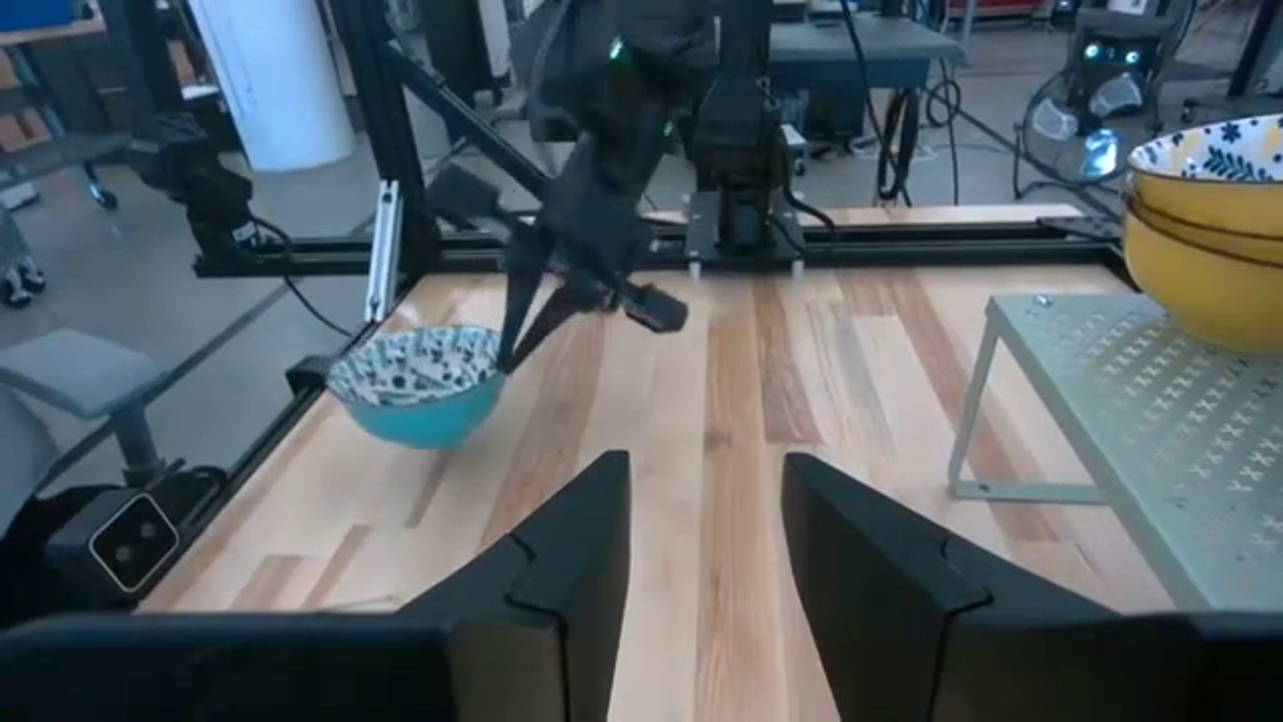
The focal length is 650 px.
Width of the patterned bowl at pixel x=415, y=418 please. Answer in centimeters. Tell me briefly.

I'd say 12.2cm.

